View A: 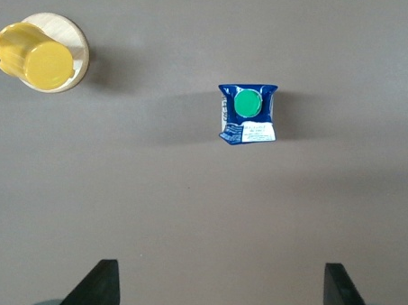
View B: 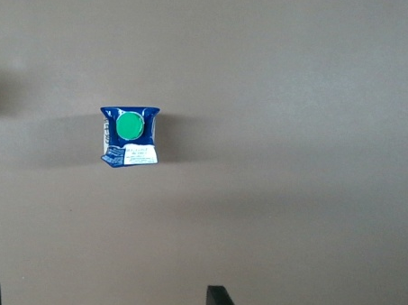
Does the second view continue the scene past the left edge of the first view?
No.
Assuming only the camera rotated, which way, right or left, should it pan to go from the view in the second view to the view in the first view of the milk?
Left.
